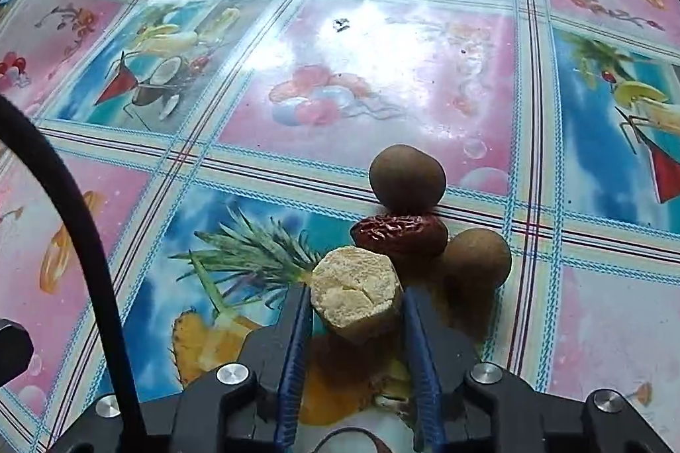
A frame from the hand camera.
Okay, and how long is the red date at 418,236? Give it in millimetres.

close to 32 mm

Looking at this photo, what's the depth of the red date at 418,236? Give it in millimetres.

That's 127 mm.

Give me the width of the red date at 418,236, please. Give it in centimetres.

About 1.3 cm across.

